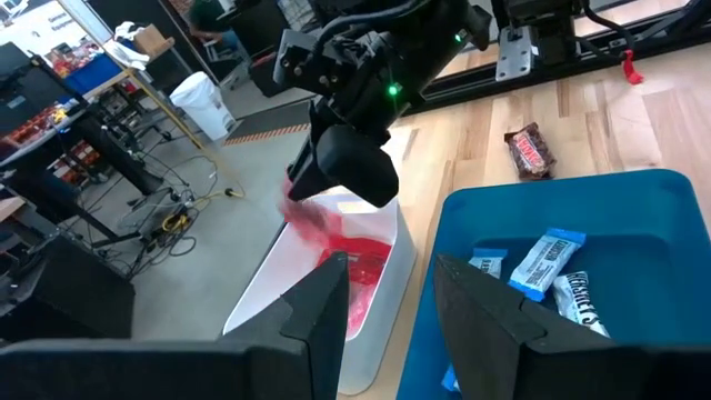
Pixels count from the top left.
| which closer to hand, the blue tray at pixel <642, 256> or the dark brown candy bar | The blue tray |
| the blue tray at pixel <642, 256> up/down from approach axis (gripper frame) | Down by 8.8 cm |
